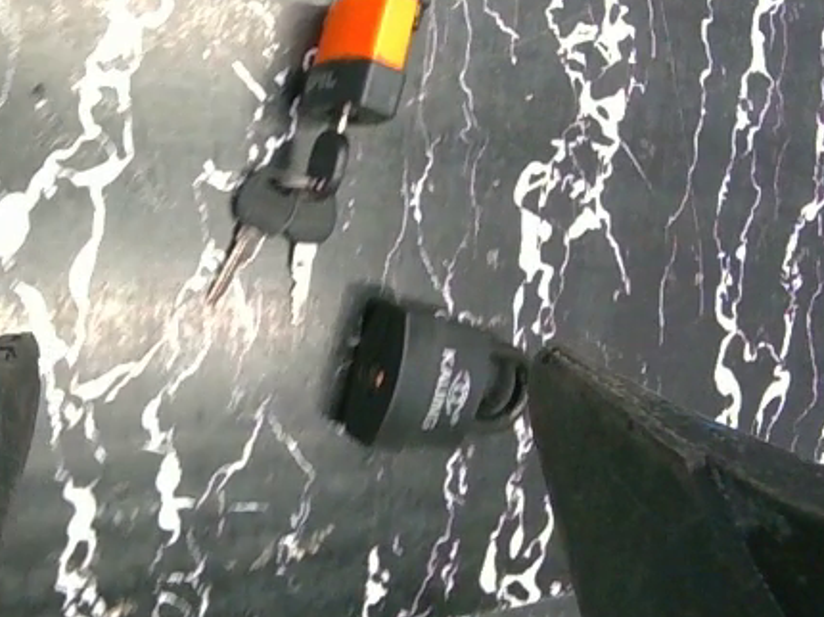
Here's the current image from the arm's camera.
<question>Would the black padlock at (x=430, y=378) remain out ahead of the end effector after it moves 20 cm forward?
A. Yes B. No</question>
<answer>B</answer>
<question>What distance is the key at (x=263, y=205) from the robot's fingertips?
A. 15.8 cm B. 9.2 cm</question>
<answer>A</answer>
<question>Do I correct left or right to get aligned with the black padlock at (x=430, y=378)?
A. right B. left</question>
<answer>A</answer>
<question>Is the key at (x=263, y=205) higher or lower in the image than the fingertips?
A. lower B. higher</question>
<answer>B</answer>
